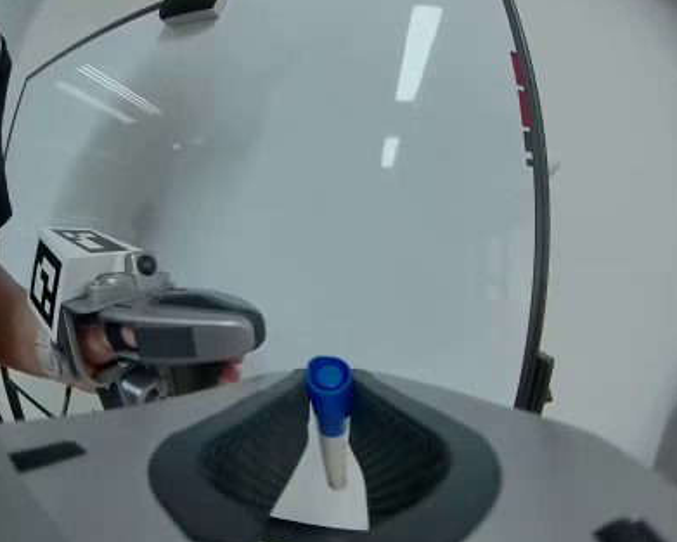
- the surface at column 328, row 61 camera range: 27.8 cm
- camera-to-whiteboard seen at column 290, row 182 distance: 29.9 cm
- the surface at column 475, row 295 observed depth: 29.3 cm
- spatial distance the surface at column 307, row 18 to the whiteboard seen at column 290, row 182: 25.3 cm
- the surface at column 146, row 319-the surface at column 431, row 206 closer to camera: the surface at column 146, row 319
- estimated depth of the surface at column 367, row 290: 30.4 cm
- line length the surface at column 411, row 120 to the surface at column 367, row 290: 21.2 cm
- measured depth of the surface at column 411, row 120: 28.0 cm
